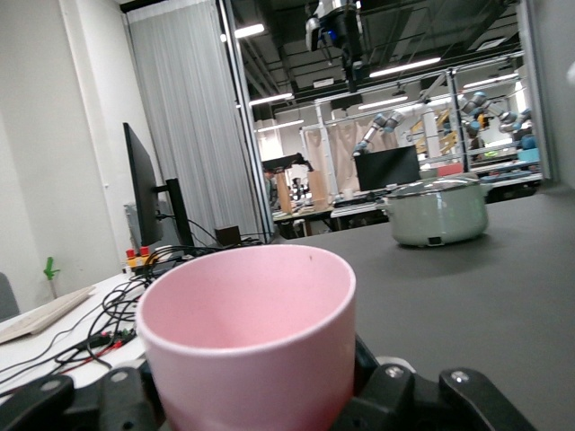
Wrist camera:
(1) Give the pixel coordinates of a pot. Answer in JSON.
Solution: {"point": [440, 211]}
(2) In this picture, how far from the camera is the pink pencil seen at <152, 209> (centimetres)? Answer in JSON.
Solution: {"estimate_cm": null}
